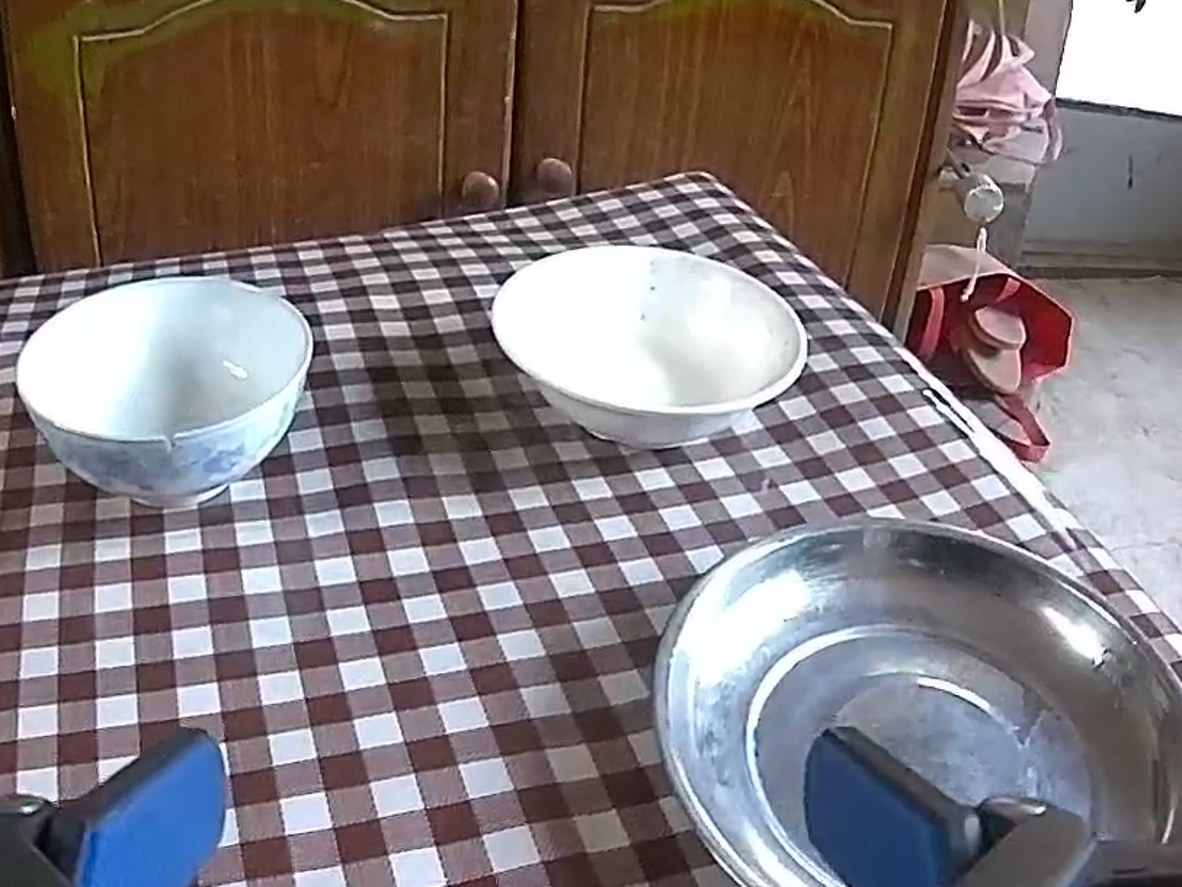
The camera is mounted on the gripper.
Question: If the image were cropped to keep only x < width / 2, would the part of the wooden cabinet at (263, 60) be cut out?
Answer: No.

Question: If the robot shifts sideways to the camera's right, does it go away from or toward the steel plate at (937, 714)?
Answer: Toward.

